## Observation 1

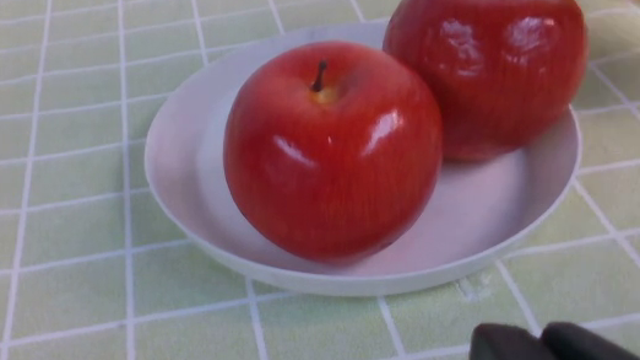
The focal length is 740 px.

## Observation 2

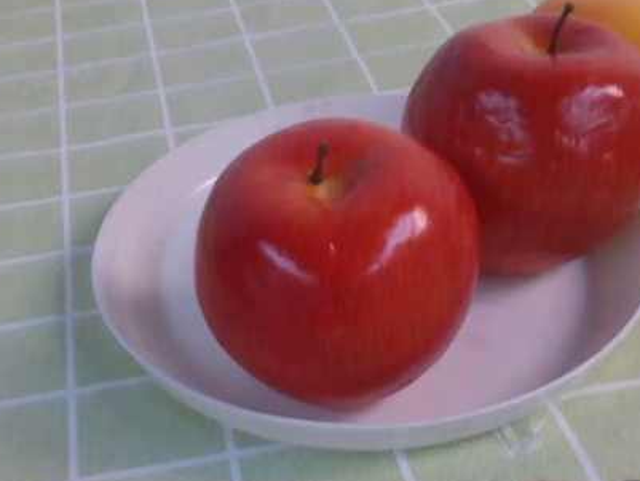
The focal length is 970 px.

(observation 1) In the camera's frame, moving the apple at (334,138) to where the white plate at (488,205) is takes 72 millimeters right, 20 millimeters down and 66 millimeters forward.
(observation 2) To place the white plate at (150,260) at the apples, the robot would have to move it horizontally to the right in the image.
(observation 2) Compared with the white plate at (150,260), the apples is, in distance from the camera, closer.
